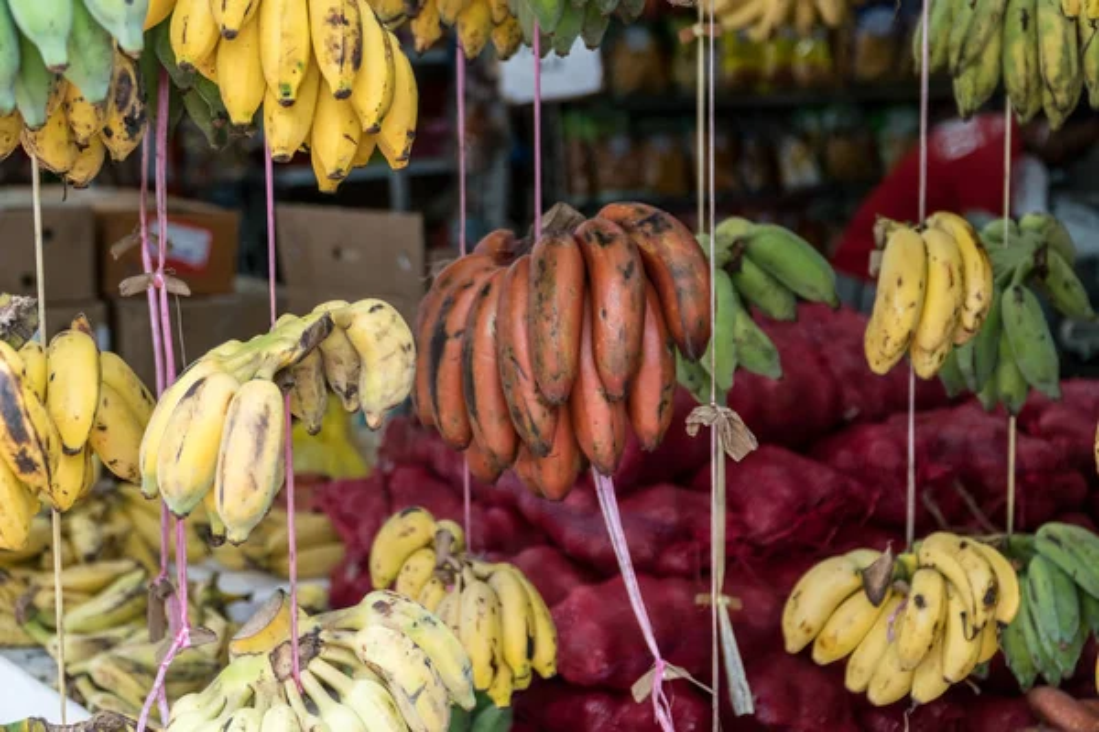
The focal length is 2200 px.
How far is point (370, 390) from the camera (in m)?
1.662
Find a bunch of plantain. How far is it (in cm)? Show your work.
Location: (561, 343)
Endpoints: (440, 434), (693, 240)
Span in pixels = √((693 − 440)² + (434 − 240)²) = 319 px
Actual span ≈ 26.2 cm
Distance = focal length × actual span / span in pixels = 2200 × 26.2 / 319 = 180.7 cm
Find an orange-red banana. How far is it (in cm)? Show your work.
Location: (521, 365)
Endpoints: (515, 260), (535, 456)
Span in pixels = √((535 − 515)² + (456 − 260)²) = 197 px
Actual span ≈ 16.1 cm
Distance = focal length × actual span / span in pixels = 2200 × 16.1 / 197 = 179.8 cm
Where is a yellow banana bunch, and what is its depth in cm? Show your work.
Location: (905, 615)
Endpoints: (783, 634), (1021, 597)
Span in pixels = √((1021 − 783)² + (634 − 597)²) = 241 px
Actual span ≈ 23.2 cm
Distance = focal length × actual span / span in pixels = 2200 × 23.2 / 241 = 211.8 cm
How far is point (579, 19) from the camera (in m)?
1.866
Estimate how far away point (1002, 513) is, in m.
2.546
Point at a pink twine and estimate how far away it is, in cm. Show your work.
Location: (286, 454)
Endpoints: (264, 141), (297, 685)
Span in pixels = √((297 − 264)² + (685 − 141)²) = 545 px
Actual span ≈ 40.5 cm
Distance = focal length × actual span / span in pixels = 2200 × 40.5 / 545 = 163.5 cm
